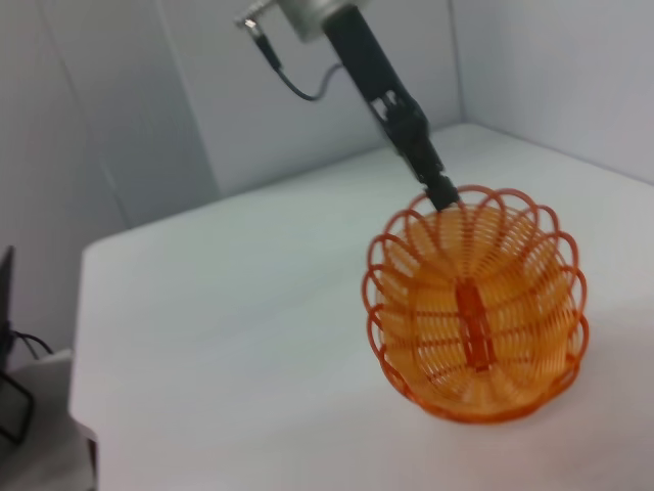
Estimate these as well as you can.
From the viewpoint of this photo, pixel (222,237) is 79.1 cm away.
Of pixel (340,405) and pixel (97,291), the one sitting further away is pixel (97,291).
In camera coordinates, pixel (146,118) has a depth of 108.3 cm.
Measured from the camera, pixel (508,300) is 42.9 cm away.
